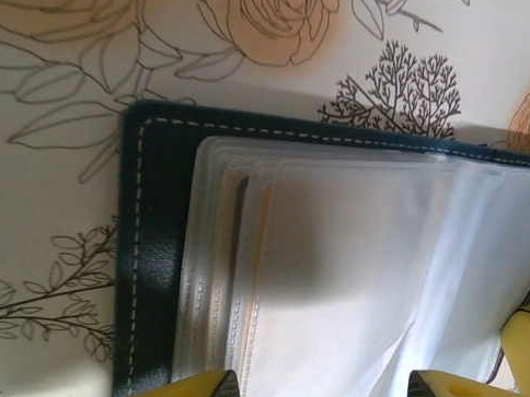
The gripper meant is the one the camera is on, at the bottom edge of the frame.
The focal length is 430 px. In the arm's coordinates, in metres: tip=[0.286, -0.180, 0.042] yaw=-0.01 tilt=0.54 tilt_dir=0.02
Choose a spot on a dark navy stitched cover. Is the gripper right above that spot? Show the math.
Dark navy stitched cover: pixel (153, 245)
Where the gripper would land: (292, 351)
Error right in the picture ~ -0.025 m
Error up in the picture ~ 0.031 m
Picture right, in the arm's axes = (cos(yaw), sin(yaw)) = (cos(-0.01), sin(-0.01)) = (1.000, -0.010)
Picture up, in the arm's axes = (-sin(yaw), cos(yaw)) = (0.010, 1.000)
Move = error right * picture right + error up * picture up = -0.025 * (1.000, -0.010) + 0.031 * (0.010, 1.000) = (-0.025, 0.031) m
Goal = tip + move = (0.286, -0.180) + (-0.025, 0.031) = (0.261, -0.149) m
Length of the move = sqrt((-0.025)**2 + 0.031**2) = 0.040 m
Lined up (within 0.02 m)? 0.040 >= 0.02, so no
